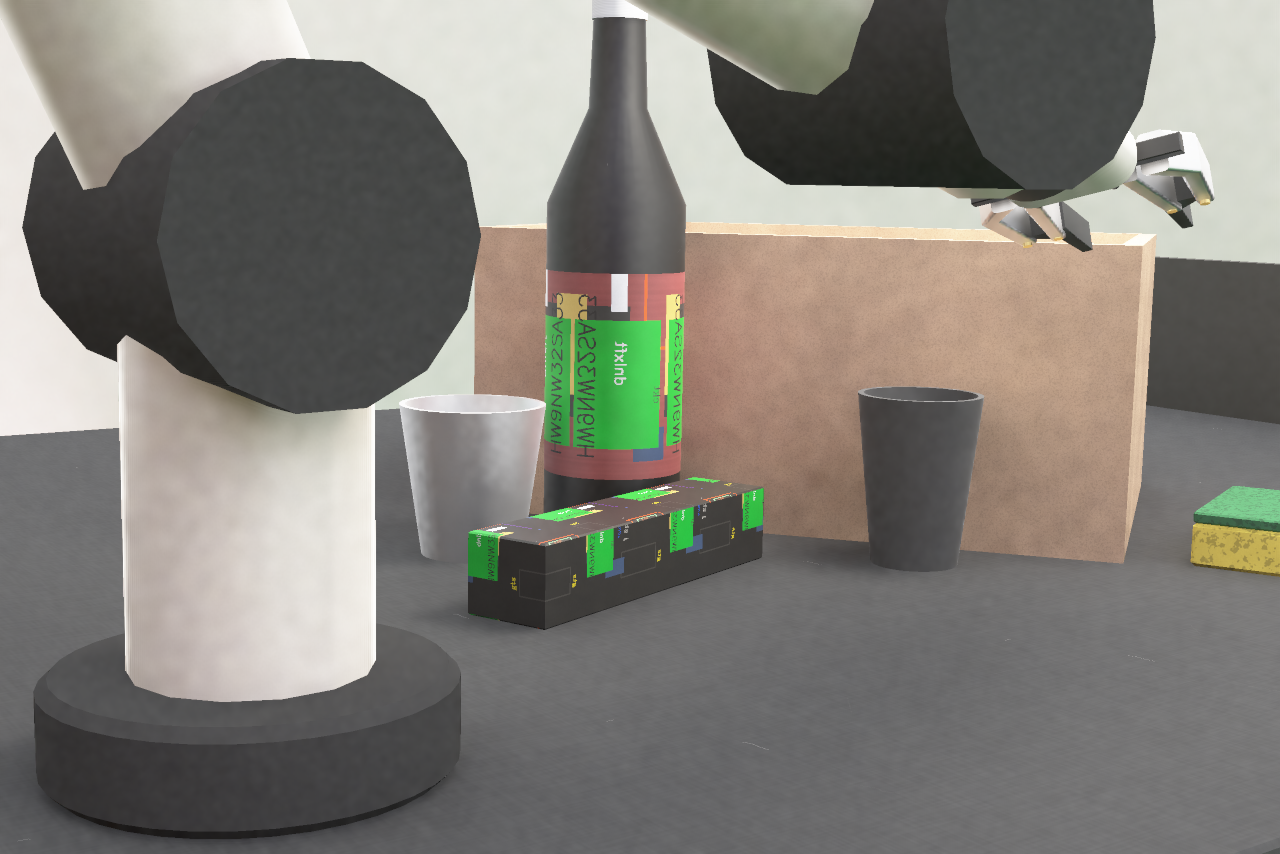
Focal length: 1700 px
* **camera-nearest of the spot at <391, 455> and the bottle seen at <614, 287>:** bottle seen at <614, 287>
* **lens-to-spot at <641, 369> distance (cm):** 90
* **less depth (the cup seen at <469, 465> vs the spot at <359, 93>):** spot at <359, 93>
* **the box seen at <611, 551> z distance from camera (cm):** 79
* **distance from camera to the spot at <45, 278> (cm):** 56
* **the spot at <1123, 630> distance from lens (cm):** 77
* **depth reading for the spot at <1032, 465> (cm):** 92
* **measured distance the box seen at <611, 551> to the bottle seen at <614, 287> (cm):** 17
